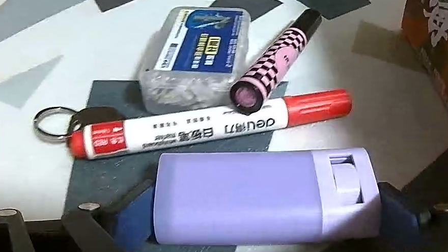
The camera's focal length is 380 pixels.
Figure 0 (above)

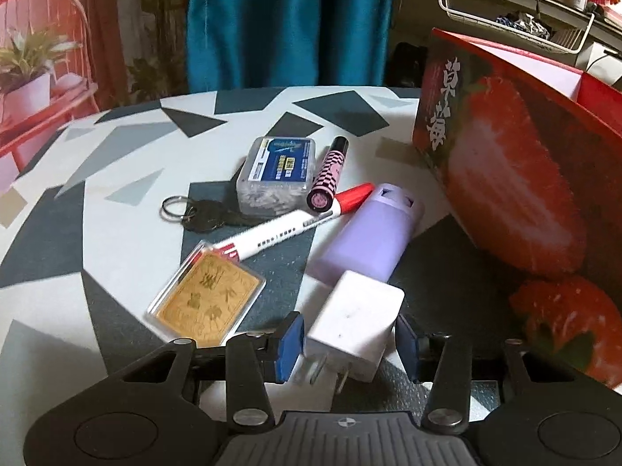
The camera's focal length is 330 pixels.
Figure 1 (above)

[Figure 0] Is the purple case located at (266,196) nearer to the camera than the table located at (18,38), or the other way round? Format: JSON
{"answer": "purple case"}
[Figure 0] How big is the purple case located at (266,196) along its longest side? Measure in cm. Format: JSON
{"answer_cm": 7.9}
